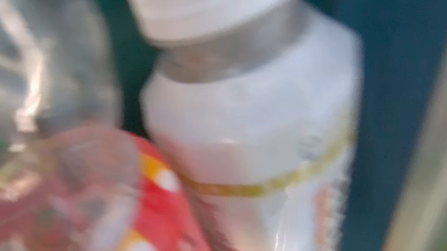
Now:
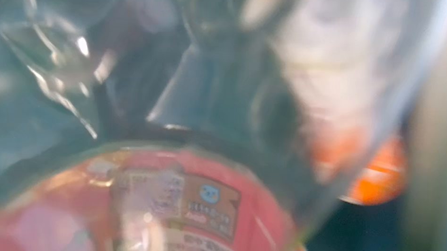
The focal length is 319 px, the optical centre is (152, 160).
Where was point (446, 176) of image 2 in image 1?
out of view
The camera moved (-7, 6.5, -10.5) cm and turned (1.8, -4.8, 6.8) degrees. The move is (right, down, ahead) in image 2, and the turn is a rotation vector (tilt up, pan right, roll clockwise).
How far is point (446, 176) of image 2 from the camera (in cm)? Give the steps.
Match in image 1: out of view, so can't triangulate
Depth by eye ~ 23.3 cm
